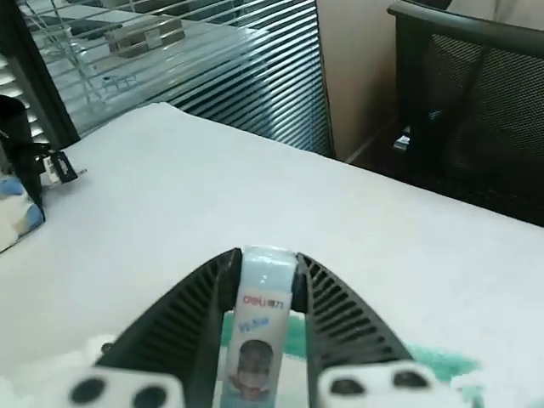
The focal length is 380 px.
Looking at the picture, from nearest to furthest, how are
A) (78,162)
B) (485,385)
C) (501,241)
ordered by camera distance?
(485,385)
(501,241)
(78,162)

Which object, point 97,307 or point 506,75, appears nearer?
point 97,307

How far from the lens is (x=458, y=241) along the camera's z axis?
1.255 feet

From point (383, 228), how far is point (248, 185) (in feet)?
0.545

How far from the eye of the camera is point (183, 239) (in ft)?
1.348

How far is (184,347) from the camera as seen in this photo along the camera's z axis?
85 mm

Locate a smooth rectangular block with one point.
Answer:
[259,341]

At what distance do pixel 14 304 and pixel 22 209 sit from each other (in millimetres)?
108

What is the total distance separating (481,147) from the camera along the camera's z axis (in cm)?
64.9

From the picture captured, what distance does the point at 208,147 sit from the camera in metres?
0.525

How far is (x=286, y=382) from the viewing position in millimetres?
295

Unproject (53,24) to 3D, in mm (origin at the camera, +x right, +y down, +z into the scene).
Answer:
(-341, -270, 575)

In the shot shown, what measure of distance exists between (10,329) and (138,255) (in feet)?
0.415

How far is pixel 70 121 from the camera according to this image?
0.613 meters

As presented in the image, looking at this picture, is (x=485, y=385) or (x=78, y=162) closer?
(x=485, y=385)

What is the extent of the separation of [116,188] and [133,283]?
6.04 inches

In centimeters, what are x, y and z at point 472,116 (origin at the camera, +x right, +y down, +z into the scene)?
(30.9, -14.3, 62.2)

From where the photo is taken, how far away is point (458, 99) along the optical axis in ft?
2.030
